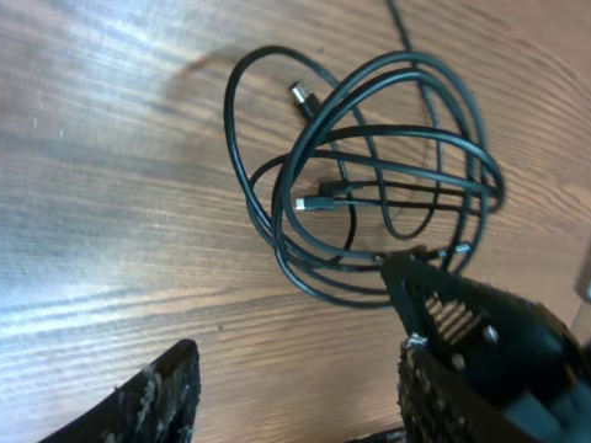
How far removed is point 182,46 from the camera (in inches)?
9.58

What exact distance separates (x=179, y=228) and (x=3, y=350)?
0.424 ft

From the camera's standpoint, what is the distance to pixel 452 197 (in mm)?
421

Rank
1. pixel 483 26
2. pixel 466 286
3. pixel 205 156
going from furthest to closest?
1. pixel 483 26
2. pixel 205 156
3. pixel 466 286

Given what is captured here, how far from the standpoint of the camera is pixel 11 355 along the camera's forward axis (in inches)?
10.00

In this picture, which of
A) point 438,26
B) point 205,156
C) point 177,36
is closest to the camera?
point 177,36

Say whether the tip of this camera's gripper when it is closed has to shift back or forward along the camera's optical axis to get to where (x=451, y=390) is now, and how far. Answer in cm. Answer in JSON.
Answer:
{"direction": "back", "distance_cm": 2.5}

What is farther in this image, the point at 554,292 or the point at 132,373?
the point at 554,292

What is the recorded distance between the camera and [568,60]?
44.4 centimetres

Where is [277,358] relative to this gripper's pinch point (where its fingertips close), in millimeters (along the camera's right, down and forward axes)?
(-18, 94, 277)

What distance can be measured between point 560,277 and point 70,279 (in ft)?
2.249

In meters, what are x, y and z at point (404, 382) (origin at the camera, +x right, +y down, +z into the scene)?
(0.025, 0.038, 0.093)

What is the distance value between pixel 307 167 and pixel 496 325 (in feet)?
0.592

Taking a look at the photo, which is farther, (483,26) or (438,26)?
(483,26)

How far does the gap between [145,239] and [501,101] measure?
0.371 metres

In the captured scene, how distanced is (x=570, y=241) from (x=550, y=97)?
0.872ft

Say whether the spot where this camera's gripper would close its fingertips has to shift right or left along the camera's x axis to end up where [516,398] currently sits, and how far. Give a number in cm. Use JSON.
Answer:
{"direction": "right", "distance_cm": 10.0}

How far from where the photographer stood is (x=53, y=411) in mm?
280

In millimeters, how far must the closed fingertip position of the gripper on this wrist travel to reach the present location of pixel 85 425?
49

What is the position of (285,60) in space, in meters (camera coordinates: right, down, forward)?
(-0.007, -0.112, 0.278)

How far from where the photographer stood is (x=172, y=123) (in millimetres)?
255

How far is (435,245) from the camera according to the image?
43.4 centimetres

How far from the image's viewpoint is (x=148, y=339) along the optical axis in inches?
11.75

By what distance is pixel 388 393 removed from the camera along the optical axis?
0.487m

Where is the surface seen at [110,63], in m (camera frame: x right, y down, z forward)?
(-0.105, -0.090, 0.228)

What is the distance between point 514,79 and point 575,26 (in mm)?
109

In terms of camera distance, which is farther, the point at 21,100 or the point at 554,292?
the point at 554,292
